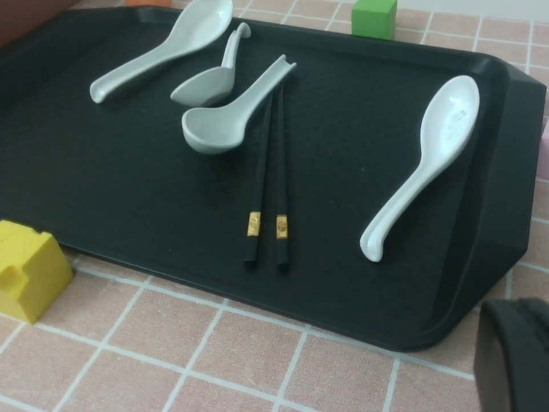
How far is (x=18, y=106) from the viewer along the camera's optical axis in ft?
1.446

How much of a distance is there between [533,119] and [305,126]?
161mm

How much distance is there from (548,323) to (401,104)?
0.338 metres

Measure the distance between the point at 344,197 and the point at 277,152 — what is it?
66 millimetres

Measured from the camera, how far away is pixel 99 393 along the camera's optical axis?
25.7 centimetres

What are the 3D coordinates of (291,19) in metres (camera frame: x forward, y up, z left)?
(0.546, 0.196, -0.018)

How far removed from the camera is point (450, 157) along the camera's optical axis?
1.121ft

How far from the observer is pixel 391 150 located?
1.228 ft

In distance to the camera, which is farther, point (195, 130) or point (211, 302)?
point (195, 130)

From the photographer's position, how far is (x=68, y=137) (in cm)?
40.7

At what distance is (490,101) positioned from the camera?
399 millimetres

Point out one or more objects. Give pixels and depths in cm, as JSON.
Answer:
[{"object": "yellow cube", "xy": [14, 269], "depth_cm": 27.4}, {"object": "chopsticks", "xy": [282, 171], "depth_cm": 36.1}]

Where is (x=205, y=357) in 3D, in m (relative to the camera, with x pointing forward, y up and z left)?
(0.267, -0.078, 0.035)

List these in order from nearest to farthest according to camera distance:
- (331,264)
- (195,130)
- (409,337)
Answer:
1. (409,337)
2. (331,264)
3. (195,130)

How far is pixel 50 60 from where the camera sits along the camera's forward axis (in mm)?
469

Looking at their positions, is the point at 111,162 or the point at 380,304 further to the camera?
the point at 111,162

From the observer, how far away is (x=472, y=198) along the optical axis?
314 millimetres

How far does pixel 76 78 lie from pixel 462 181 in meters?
0.339
